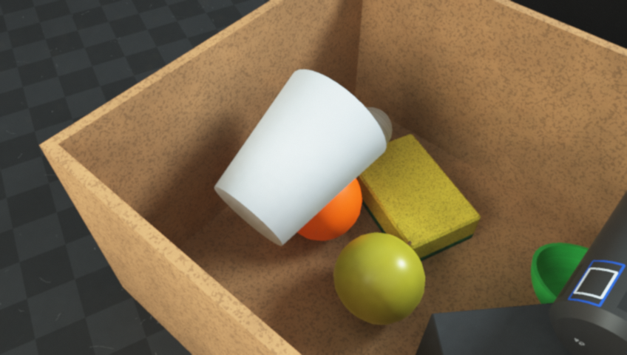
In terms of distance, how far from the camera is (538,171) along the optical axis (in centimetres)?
45.8

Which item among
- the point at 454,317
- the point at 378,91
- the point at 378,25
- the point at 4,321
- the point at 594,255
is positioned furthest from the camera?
the point at 378,91

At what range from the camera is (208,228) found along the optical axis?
46.5 cm

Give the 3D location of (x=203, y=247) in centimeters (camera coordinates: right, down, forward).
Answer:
(-9.3, 5.9, 45.3)

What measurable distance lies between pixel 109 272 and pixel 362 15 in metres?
0.312

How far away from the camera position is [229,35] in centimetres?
36.4

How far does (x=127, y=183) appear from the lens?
0.362 m

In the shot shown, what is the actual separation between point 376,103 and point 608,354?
0.328 meters

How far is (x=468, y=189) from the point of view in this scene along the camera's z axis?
49.1 centimetres

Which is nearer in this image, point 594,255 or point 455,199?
point 594,255

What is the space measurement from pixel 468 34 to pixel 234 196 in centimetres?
22.7

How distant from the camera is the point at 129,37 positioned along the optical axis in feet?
2.092

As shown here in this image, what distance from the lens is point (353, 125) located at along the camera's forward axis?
347 millimetres

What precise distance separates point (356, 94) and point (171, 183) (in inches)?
9.37

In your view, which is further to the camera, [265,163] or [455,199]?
[455,199]

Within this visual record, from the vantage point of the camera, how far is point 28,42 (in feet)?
2.071

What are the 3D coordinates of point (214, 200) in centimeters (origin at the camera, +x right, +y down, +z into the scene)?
(-8.5, 2.0, 45.7)
